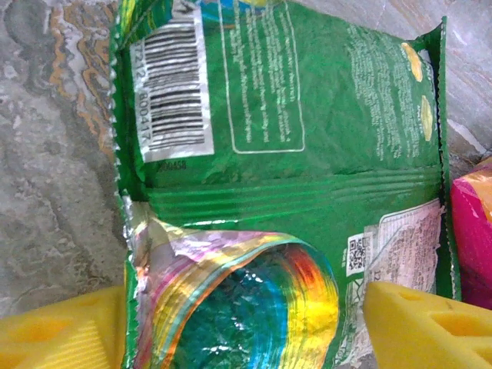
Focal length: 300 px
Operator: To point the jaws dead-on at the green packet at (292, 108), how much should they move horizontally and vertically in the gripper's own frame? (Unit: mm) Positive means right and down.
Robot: 10, -57
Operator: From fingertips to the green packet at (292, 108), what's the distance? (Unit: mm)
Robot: 59
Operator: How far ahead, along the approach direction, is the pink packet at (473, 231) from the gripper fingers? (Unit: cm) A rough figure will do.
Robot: 3
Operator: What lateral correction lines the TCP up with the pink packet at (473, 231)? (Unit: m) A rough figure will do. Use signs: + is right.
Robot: 0.09
